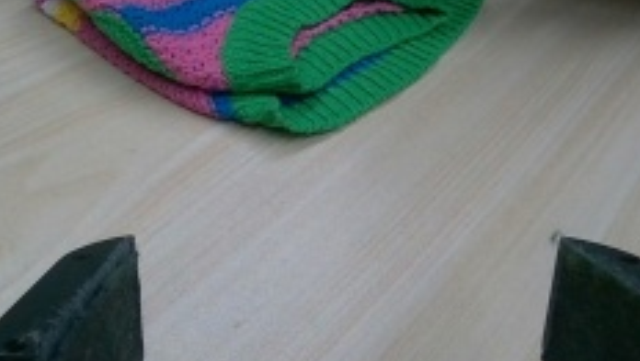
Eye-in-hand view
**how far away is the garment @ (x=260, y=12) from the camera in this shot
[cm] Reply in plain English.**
In camera coordinates, the garment @ (x=260, y=12) has a depth of 23 cm.

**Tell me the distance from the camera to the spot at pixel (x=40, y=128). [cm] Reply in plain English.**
The depth of the spot at pixel (x=40, y=128) is 20 cm.

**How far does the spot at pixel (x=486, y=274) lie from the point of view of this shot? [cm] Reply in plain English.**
The picture puts the spot at pixel (x=486, y=274) at a depth of 18 cm.

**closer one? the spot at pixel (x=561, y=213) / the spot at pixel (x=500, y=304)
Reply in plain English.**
Of the two, the spot at pixel (x=561, y=213) and the spot at pixel (x=500, y=304), the one nearest the camera is the spot at pixel (x=500, y=304).

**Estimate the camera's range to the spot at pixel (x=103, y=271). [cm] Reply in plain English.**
Measured from the camera, the spot at pixel (x=103, y=271) is 8 cm away.

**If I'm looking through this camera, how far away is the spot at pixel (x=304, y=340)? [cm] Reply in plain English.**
The spot at pixel (x=304, y=340) has a depth from the camera of 16 cm.

